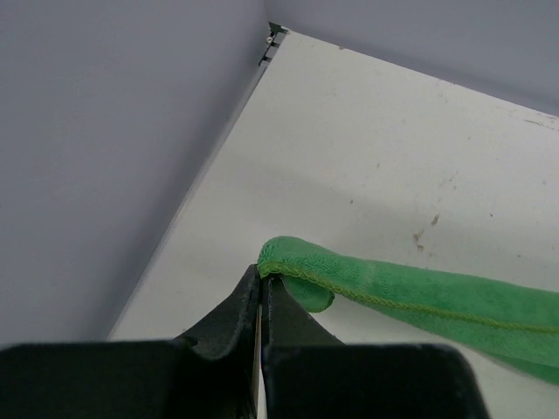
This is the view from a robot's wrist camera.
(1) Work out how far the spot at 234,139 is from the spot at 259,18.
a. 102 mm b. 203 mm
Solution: b
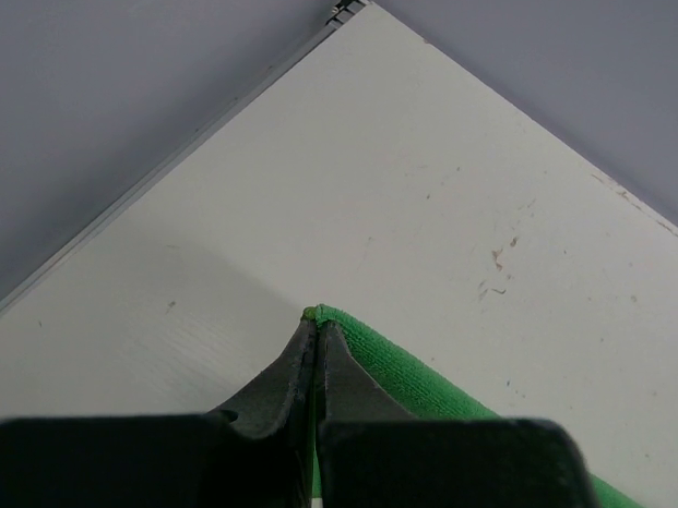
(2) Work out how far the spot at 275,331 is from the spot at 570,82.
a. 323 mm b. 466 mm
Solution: b
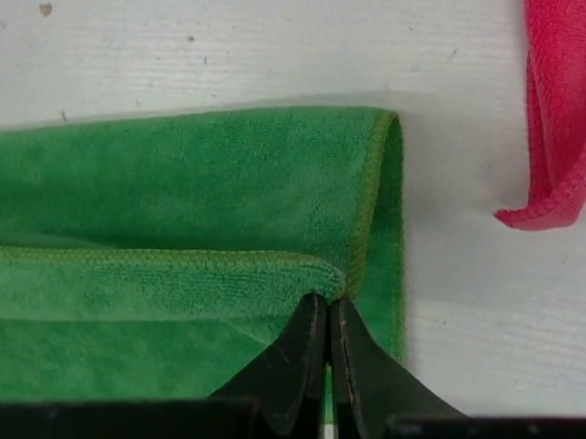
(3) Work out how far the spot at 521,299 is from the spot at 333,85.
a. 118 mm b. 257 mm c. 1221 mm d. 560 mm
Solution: a
